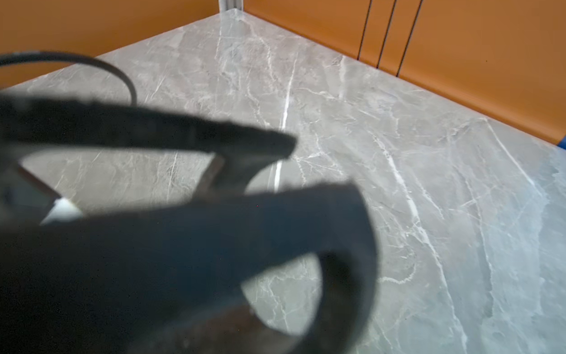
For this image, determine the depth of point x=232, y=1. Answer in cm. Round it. approx. 69 centimeters
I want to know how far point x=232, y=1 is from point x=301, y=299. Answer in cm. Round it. approx. 66 centimeters
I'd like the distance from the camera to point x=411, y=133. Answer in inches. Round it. approx. 15 inches
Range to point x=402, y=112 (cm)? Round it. approx. 42 centimeters
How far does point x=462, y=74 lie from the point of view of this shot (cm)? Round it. approx. 45 centimeters
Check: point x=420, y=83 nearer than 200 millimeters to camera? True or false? false
